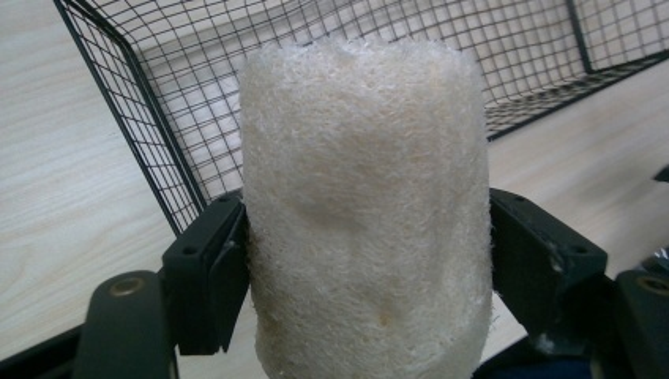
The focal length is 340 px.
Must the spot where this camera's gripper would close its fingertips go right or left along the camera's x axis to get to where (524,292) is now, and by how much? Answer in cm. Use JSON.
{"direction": "right", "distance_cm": 3.3}

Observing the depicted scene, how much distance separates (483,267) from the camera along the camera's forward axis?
0.269 ft

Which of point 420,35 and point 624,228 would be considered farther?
point 624,228

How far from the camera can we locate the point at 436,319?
0.242 ft

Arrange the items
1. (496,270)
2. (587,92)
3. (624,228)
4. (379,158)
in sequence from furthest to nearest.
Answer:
(624,228)
(587,92)
(496,270)
(379,158)

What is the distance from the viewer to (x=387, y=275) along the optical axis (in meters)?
0.07

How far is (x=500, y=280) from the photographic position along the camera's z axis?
0.09 metres

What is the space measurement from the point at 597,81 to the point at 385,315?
11.07 inches

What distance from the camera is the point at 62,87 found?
8.75 inches

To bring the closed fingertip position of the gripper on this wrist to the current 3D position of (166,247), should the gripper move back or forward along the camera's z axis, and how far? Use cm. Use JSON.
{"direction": "forward", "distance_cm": 12.9}

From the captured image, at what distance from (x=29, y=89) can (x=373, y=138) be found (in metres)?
0.26

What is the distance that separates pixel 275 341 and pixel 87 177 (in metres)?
0.22

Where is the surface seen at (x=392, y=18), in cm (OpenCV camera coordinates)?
(4.5, -13.6, 27.1)

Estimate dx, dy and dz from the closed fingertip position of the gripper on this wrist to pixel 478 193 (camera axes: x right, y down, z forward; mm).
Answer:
(24, -7, -34)

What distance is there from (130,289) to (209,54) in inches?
8.57

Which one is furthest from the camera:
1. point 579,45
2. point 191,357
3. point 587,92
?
point 579,45

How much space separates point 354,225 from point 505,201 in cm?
4.4

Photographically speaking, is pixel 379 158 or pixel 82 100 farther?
pixel 82 100

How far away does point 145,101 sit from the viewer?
23.1cm

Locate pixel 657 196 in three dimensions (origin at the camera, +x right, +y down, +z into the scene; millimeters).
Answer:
(328, 7, 346)

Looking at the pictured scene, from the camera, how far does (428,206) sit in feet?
0.23

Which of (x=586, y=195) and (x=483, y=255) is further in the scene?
(x=586, y=195)

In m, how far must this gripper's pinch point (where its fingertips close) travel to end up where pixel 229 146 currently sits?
0.16

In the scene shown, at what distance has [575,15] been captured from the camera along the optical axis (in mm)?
310

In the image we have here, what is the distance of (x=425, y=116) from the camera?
2.64 inches

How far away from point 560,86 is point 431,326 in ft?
1.07

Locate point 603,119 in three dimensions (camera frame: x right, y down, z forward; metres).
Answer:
(0.257, -0.067, 0.325)
